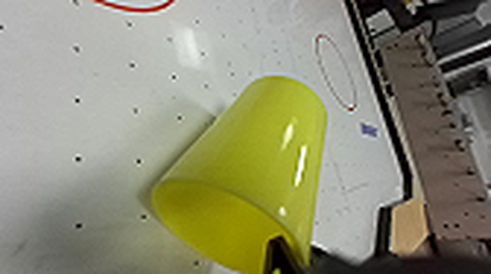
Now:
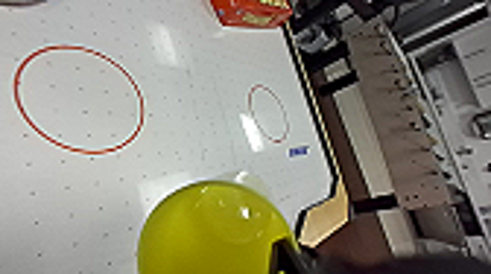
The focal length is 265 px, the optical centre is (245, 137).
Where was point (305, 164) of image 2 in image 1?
[377, 149]
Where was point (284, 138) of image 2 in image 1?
[355, 108]
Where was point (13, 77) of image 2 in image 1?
out of view
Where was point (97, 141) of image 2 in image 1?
out of view
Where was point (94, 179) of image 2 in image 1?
[76, 40]
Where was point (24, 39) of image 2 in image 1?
out of view
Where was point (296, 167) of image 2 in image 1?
[369, 149]
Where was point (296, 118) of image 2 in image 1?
[363, 91]
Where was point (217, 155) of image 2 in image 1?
hidden
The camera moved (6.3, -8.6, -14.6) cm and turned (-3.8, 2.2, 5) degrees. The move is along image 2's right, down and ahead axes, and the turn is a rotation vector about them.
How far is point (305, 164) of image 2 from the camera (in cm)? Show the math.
In image 1: (377, 149)
Lens distortion: small
Without the rotation = (377, 149) rotated by (3.8, -2.2, -5) degrees = (364, 120)
Parallax in x = 364 - 305 = 59 px
Pixels from centre = 364 - 245 = 119 px
Depth = (focal length * move right - pixels from centre * move ahead) / parallax = (265 * 6.3 - 119 * (-14.6)) / 59 = (1669.5 - (-1737.4)) / 59 = 3406.9 / 59 = 57.7 cm
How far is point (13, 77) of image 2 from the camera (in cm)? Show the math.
In image 1: out of view, so can't triangulate
Depth ~ 23.6 cm
